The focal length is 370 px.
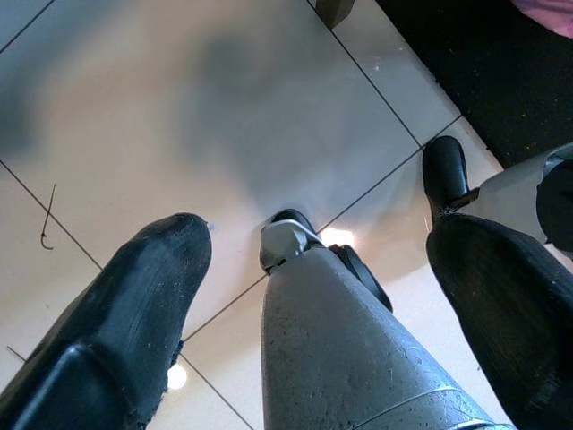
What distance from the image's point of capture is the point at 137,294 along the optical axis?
0.215 ft

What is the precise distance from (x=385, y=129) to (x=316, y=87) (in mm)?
138

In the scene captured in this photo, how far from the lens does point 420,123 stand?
0.626m

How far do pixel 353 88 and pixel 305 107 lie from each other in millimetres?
87

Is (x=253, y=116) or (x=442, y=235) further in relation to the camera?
(x=253, y=116)

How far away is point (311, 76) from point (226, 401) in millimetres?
606

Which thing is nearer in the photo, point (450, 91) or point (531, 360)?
point (531, 360)

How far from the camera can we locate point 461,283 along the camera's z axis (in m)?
0.089

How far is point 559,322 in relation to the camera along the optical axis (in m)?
0.061

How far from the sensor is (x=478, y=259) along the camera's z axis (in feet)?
0.266

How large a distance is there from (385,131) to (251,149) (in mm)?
233

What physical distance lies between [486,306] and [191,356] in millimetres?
677

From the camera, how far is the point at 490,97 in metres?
0.619

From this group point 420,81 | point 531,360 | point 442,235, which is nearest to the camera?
point 531,360

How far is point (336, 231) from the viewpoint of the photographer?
25.69 inches

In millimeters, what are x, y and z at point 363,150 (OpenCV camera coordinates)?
(128, -109, 629)

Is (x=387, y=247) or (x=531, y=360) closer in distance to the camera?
(x=531, y=360)

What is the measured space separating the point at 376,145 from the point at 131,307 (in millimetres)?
608

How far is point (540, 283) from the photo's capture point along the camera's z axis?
65 mm

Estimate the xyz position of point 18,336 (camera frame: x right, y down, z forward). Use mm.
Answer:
(-498, 225, 664)

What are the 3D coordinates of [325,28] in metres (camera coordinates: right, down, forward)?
(0.061, -0.314, 0.612)

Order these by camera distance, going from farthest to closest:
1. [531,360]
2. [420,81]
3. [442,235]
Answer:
[420,81] → [442,235] → [531,360]

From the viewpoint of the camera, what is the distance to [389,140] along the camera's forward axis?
2.055 feet
